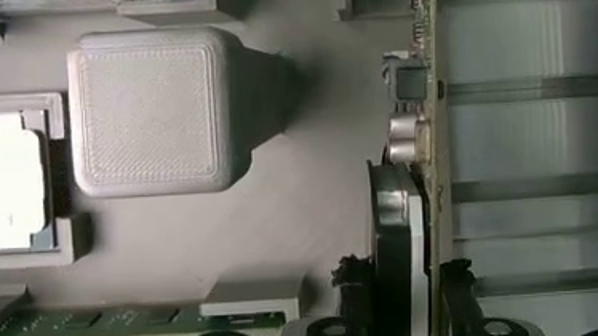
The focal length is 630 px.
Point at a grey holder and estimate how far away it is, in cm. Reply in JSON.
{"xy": [176, 104], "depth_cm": 10.7}
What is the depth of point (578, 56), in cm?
25.5
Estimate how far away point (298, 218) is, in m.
0.251
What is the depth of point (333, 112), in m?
0.250
